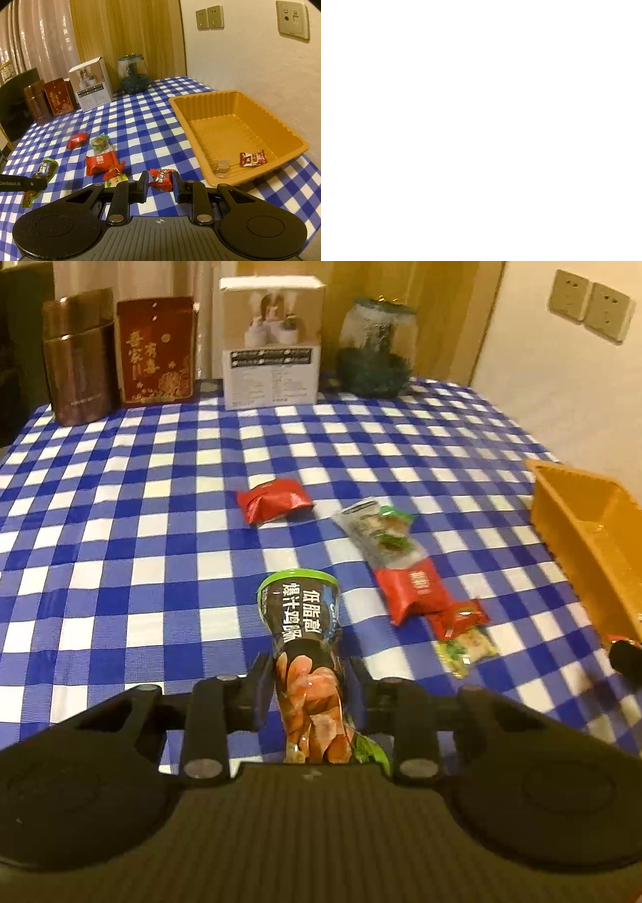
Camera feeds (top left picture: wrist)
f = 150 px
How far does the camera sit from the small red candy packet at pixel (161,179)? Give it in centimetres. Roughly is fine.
13 cm

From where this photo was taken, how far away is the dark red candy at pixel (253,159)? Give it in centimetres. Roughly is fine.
24 cm

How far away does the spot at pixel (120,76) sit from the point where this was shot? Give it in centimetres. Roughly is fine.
56 cm

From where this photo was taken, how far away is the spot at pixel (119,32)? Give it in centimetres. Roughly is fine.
53 cm

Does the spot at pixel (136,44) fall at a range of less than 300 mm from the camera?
no

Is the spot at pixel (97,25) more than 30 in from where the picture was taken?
no

